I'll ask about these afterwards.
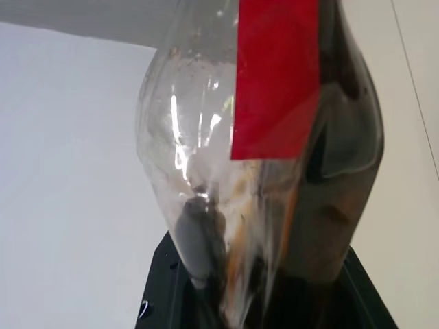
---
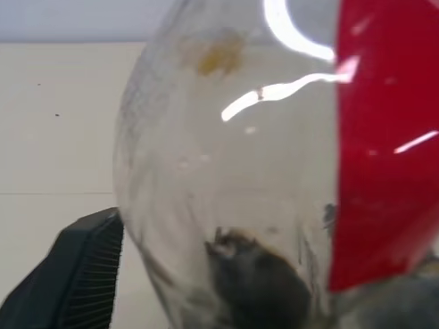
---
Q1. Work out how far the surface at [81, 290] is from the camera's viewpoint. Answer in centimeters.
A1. 6.5 centimetres.

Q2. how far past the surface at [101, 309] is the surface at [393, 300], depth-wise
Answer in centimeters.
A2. 4.4 centimetres.

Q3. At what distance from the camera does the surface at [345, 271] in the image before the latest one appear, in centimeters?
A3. 7.2 centimetres.

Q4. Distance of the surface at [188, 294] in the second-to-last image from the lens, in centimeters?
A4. 6.4 centimetres.

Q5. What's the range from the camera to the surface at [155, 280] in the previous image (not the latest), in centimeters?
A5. 6.6 centimetres.

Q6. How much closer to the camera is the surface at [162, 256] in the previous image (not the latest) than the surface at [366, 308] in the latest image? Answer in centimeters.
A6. 3.4 centimetres.

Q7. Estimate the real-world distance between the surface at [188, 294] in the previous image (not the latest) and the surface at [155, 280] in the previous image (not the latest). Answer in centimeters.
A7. 0.9 centimetres.

